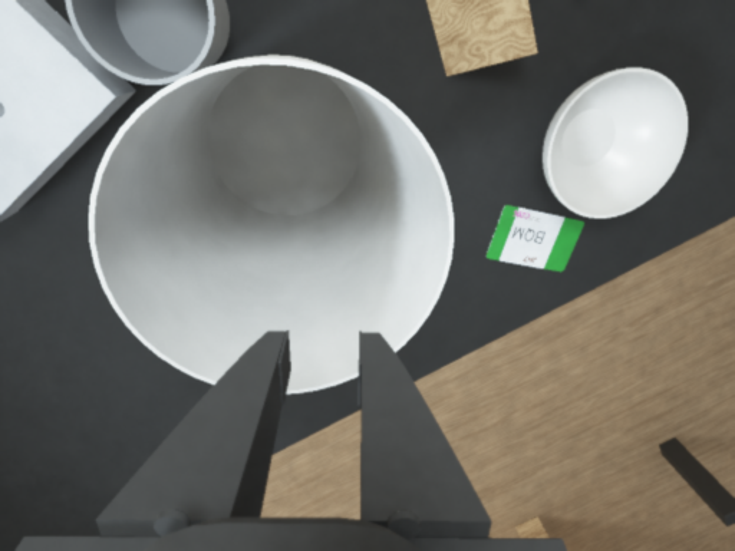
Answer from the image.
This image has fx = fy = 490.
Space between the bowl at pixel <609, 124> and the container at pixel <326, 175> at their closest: 14 cm
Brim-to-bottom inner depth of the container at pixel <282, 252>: 23 cm
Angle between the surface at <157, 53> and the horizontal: 0°
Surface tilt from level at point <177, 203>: 89°
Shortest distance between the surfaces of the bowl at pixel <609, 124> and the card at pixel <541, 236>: 3 cm
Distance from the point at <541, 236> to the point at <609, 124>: 11 cm
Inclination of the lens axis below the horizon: 63°
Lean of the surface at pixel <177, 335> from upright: 0°
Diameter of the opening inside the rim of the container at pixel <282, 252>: 13 cm
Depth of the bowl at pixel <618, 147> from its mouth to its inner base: 4 cm
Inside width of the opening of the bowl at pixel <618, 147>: 11 cm
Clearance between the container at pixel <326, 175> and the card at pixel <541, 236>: 14 cm
